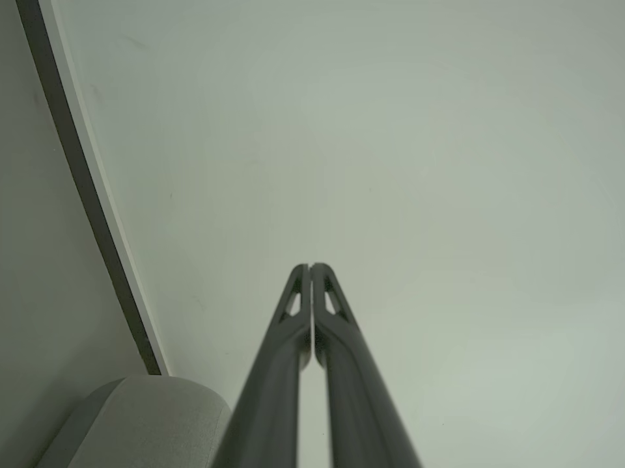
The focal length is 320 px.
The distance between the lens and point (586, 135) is 0.590 m.
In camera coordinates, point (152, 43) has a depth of 0.530 m.
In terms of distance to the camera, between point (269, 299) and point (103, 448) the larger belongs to point (269, 299).
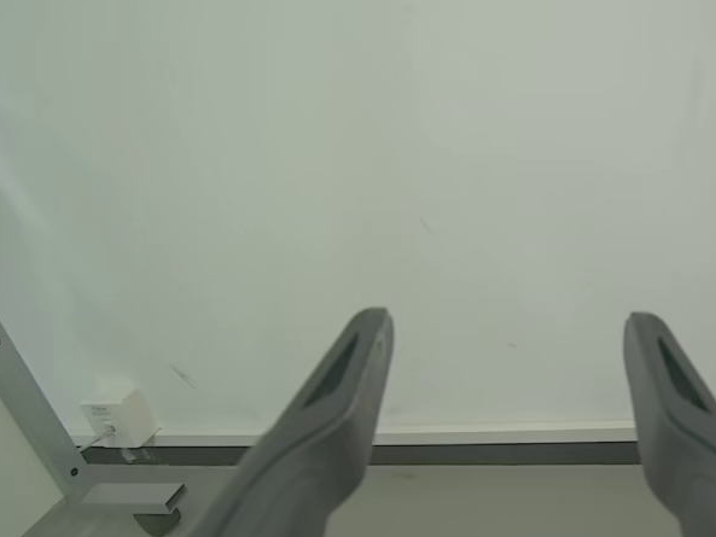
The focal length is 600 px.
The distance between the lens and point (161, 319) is 0.984 m.
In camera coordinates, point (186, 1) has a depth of 0.735 m.
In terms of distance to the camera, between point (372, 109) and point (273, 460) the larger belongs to point (372, 109).
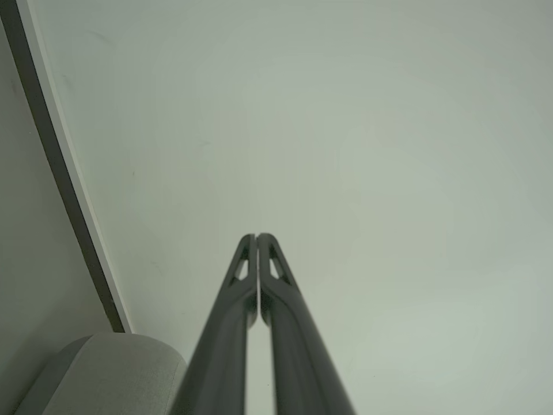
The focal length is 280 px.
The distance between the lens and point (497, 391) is 1.154 m.
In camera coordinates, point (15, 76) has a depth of 0.514 m.
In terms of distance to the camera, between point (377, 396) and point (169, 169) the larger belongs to point (377, 396).
